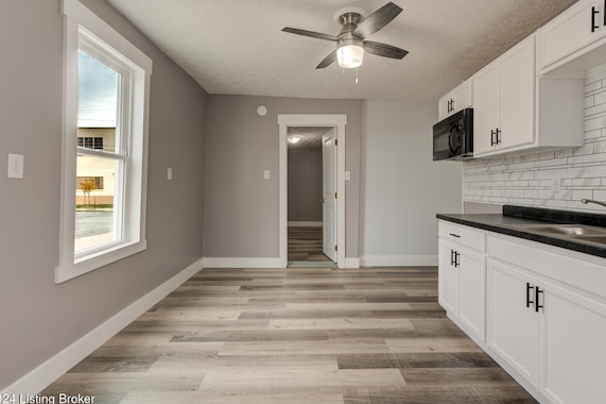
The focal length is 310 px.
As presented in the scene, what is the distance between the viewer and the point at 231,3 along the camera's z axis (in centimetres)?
211

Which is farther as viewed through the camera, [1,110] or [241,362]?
[241,362]

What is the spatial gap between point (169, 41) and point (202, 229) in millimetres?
2361

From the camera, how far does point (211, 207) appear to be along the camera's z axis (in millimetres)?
4303

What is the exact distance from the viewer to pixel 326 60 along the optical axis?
8.01ft

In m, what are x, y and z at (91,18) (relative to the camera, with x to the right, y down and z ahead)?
(-1.33, -1.16, 1.97)

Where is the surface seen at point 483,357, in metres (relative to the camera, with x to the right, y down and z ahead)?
(1.18, 1.01, 1.99)

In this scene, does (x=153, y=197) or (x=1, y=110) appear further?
(x=153, y=197)

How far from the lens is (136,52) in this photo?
2468mm

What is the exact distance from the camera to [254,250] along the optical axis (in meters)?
4.33

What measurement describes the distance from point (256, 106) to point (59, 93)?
2657 millimetres

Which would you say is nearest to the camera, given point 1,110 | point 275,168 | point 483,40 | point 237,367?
point 1,110

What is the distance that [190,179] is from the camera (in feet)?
12.5

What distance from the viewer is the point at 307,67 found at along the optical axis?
316 centimetres

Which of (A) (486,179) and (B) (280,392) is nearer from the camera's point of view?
(B) (280,392)

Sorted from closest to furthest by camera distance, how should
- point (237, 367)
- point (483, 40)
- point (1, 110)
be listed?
point (1, 110) < point (237, 367) < point (483, 40)

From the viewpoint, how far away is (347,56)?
2183 mm

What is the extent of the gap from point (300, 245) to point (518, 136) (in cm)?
463

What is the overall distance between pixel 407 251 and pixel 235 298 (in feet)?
8.25

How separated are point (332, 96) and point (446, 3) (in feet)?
7.10

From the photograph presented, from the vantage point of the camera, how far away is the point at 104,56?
2.25m

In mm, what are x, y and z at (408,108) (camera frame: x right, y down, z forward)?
(1522, -1345, 4325)

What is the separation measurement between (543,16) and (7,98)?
11.0 ft
